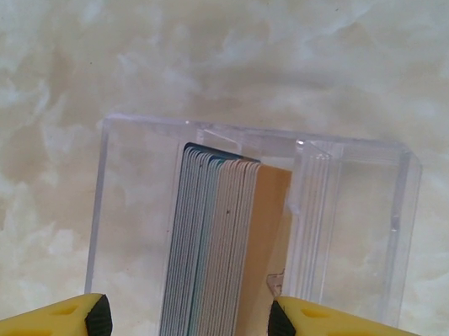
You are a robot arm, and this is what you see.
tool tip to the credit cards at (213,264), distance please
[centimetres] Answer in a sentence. The straight-line distance between the gripper tips and the credit cards at (213,264) is 1.6cm.
